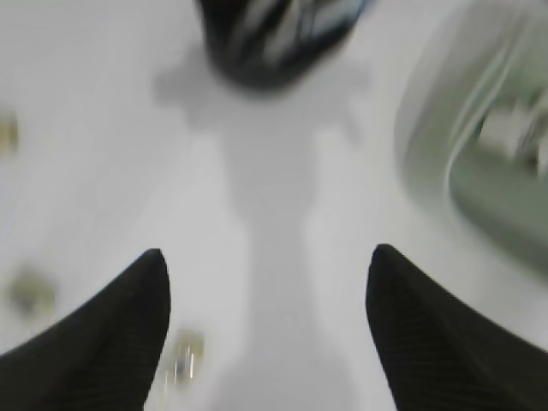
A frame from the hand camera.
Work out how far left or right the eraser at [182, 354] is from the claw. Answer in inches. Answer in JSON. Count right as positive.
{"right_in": -2.4}

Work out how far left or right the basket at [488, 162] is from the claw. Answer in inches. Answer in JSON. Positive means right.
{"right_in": 6.5}

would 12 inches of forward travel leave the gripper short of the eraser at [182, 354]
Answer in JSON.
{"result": false}

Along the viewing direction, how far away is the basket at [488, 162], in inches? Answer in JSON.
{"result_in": 12.4}

